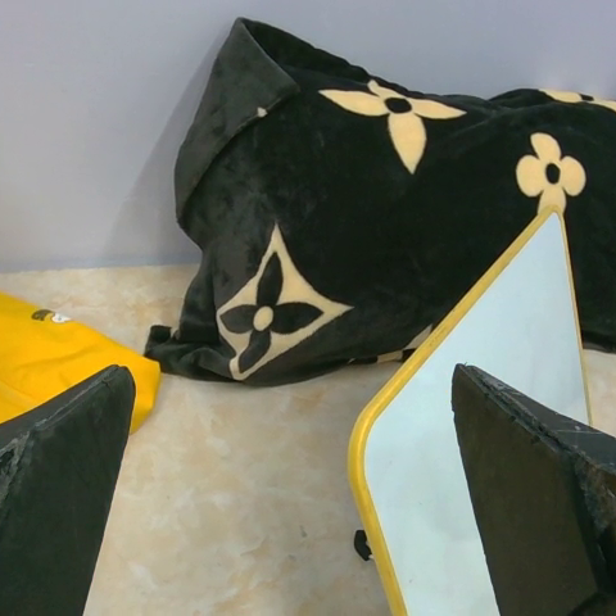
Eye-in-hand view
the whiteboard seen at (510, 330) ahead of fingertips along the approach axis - 15.1 cm
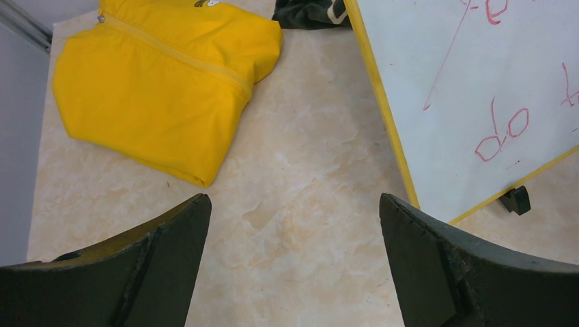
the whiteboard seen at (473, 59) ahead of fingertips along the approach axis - 11.2 cm
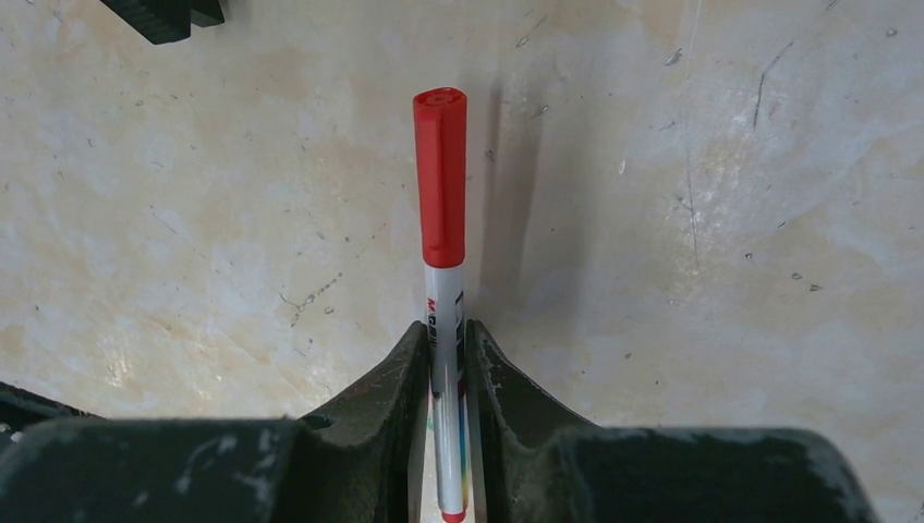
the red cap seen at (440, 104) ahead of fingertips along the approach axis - 1.3 cm
